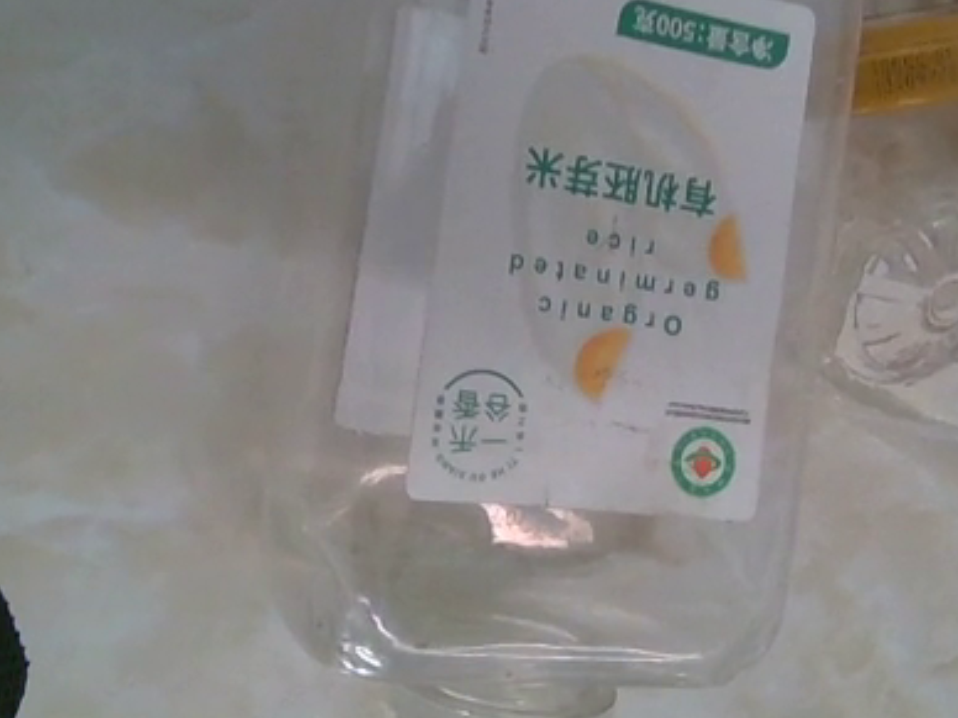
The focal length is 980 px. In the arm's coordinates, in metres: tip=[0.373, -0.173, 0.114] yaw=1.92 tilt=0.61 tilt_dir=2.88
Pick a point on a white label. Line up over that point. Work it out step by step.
White label: pixel (606, 297)
Where the gripper would land: (366, 528)
Gap right in the picture ≈ 0.037 m
Gap up in the picture ≈ 0.034 m
Picture right, in the arm's axes = (cos(yaw), sin(yaw)) = (cos(1.92), sin(1.92)) = (-0.342, 0.940)
Picture up, in the arm's axes = (-sin(yaw), cos(yaw)) = (-0.940, -0.342)
Move = gap right × picture right + gap up × picture up = 0.037 × (-0.342, 0.940) + 0.034 × (-0.940, -0.342) = (-0.045, 0.023) m
Target = tip + move = (0.373, -0.173) + (-0.045, 0.023) = (0.328, -0.150) m
Length of the move = √((-0.045)² + 0.023²) = 0.051 m
Lined up to begin with (within 0.02 m)? 0.051 ≥ 0.02, so no
